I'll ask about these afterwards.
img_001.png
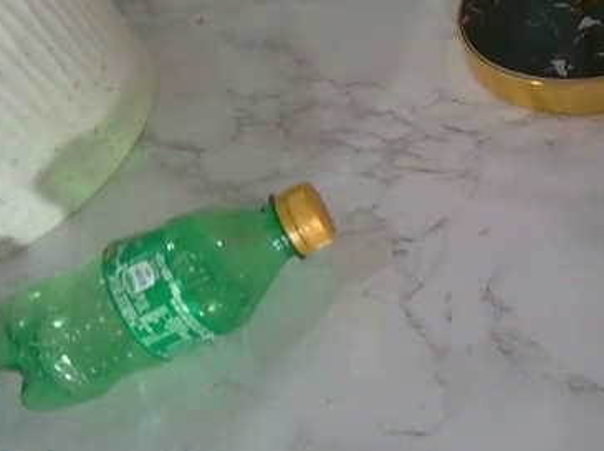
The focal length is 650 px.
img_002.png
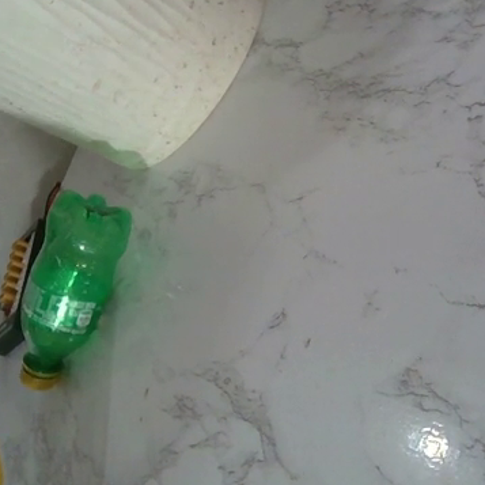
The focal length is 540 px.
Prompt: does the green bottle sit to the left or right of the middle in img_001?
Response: Left

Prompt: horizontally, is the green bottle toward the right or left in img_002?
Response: Left

